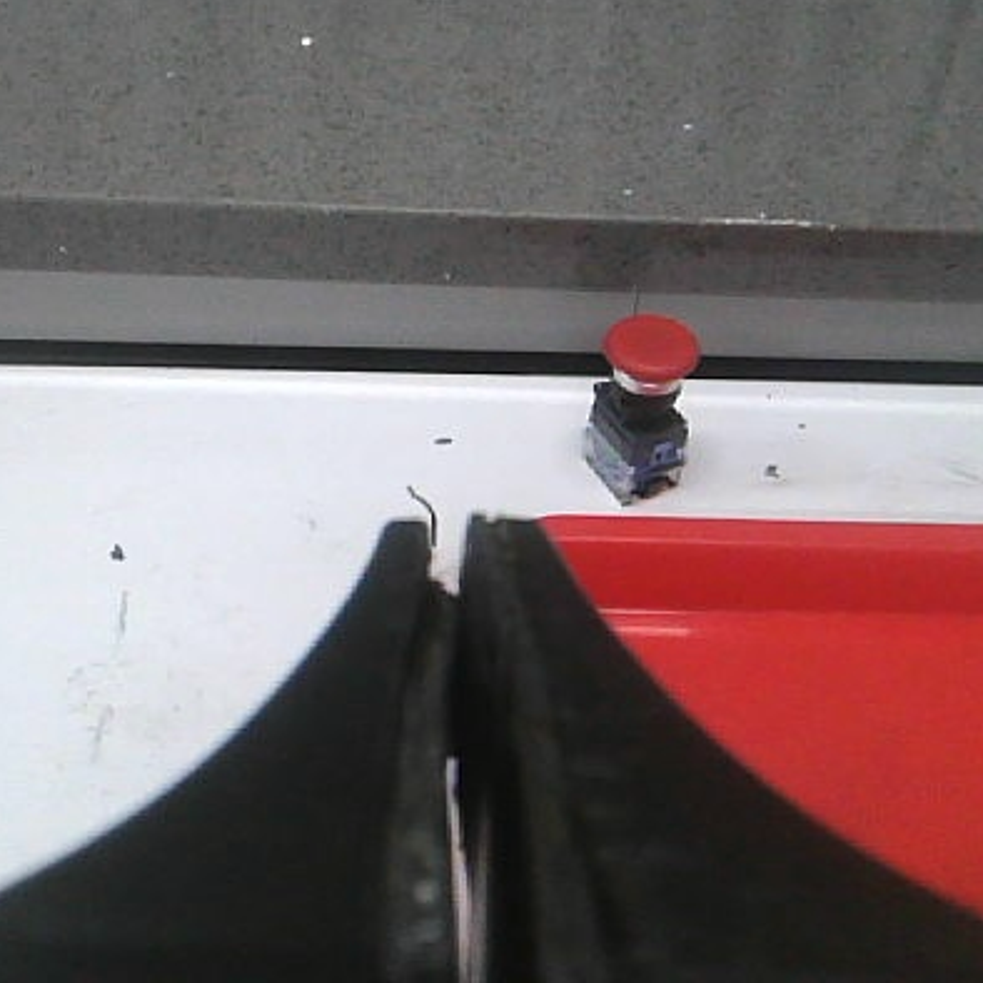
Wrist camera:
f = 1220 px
[request] Suppose another picture is butted against this photo's right edge. Is the red cap at (652, 348) nearer that shared border than the opposite edge?
[reply] yes
[request] If I flick the red cap at (652, 348) sideways toward whichever left-or-right border of the image is closest, does it go right or left?
[reply] right
